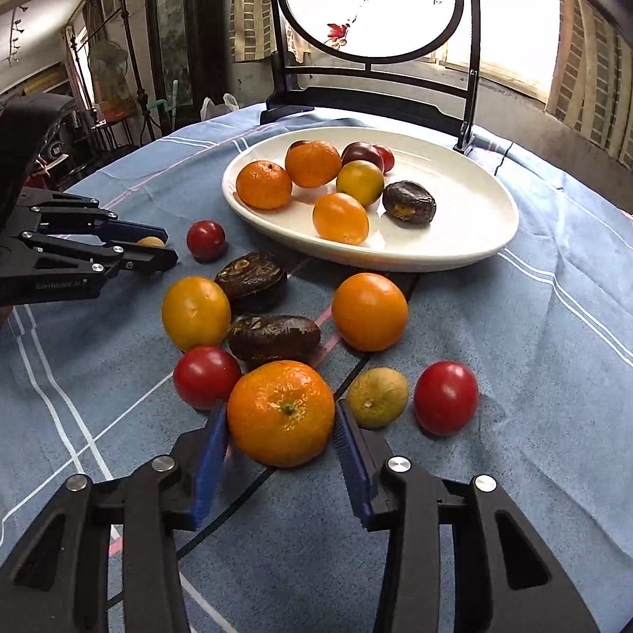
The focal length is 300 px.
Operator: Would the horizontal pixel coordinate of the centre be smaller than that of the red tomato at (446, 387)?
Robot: yes
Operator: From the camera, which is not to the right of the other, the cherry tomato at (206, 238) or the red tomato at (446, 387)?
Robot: the cherry tomato
